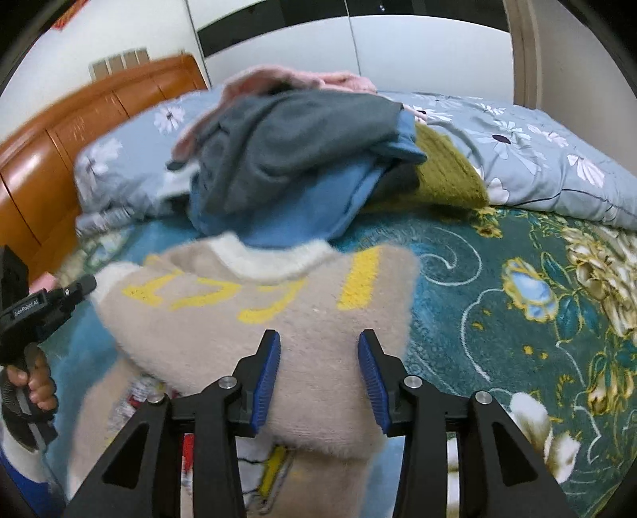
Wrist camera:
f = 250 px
how far away is the spot at pixel (x=152, y=388) from the bed at (x=517, y=302)
[A] 38 cm [B] 18 cm [C] 4 cm [D] 9 cm
-> A
Give me the range from the camera to the spot at pixel (x=432, y=221).
[A] 52 cm [B] 15 cm [C] 95 cm [D] 28 cm
-> D
In this picture, how far from the camera is the bed at (x=517, y=302)?
[A] 12 cm [B] 18 cm
-> B
Camera distance of the spot at pixel (x=487, y=275)?
[A] 12 cm [B] 39 cm [C] 21 cm
-> C
In this picture, how far from the camera is the spot at pixel (x=417, y=363)?
[A] 17 cm [B] 36 cm
-> A
